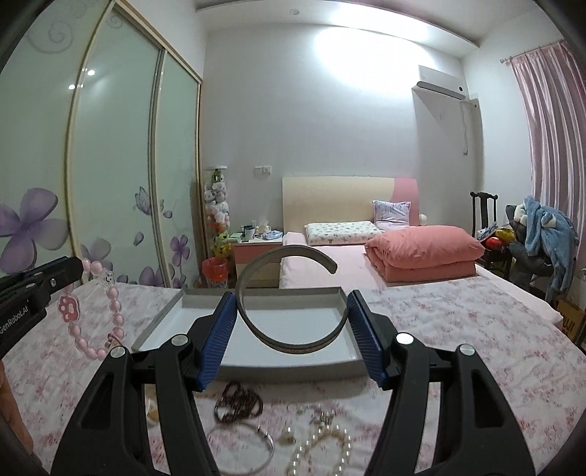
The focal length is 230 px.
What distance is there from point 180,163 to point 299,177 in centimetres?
116.8

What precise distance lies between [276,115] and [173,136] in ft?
3.51

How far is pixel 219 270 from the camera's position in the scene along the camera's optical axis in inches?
78.48

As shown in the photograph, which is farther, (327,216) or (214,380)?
(327,216)

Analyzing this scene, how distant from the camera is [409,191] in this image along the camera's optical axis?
2.19 m

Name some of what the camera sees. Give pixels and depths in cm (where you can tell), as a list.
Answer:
- dark red bead bracelet [238, 401]
- grey tray [289, 361]
- pearl bracelet [322, 450]
- thin silver bangle [249, 450]
- open silver cuff bangle [289, 297]
- floral tablecloth [476, 330]: 27.0 cm

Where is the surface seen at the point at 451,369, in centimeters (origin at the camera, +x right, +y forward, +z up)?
(5.7, 5.6, -4.7)

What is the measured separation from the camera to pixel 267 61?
1964 millimetres

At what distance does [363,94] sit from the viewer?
2.05 m

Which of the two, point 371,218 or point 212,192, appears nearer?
point 212,192

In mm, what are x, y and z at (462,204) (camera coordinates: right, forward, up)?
(2174, 2274, 428)

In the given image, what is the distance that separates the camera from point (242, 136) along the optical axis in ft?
7.09

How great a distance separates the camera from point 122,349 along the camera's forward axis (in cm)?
6.0

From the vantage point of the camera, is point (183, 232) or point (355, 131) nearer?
point (183, 232)

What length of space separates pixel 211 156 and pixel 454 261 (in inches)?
92.95

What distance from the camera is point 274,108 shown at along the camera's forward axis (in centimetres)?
209.9

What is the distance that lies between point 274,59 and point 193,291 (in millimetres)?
2616

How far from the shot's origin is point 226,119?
2.12 metres
